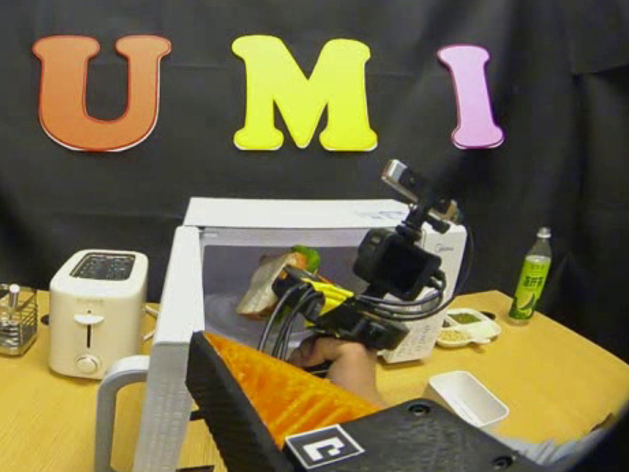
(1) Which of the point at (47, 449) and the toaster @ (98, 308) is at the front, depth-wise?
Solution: The point at (47, 449)
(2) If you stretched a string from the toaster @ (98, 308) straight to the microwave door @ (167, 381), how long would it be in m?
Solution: Approx. 0.355 metres
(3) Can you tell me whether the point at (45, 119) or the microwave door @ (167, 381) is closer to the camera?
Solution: The microwave door @ (167, 381)
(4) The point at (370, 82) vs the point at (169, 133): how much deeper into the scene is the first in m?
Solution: Approx. 0.136 metres
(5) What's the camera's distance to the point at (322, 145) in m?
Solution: Approx. 1.026 metres
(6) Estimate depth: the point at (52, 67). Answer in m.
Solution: Approx. 0.765 metres
